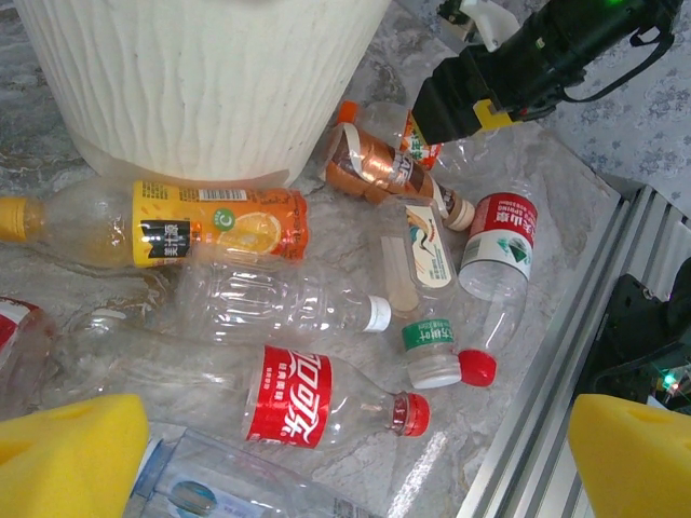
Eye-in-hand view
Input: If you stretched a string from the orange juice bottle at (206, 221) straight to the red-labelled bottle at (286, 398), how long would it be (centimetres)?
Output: It comes to 13.3 centimetres.
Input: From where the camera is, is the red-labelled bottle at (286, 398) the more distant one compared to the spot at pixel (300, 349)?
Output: no
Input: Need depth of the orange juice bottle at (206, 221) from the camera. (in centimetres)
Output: 29.7 centimetres from the camera.
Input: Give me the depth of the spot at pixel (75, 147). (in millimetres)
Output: 350 millimetres or so.
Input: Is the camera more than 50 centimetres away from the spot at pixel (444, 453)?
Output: no
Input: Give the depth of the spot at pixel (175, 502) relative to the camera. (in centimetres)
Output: It's 26.3 centimetres away.
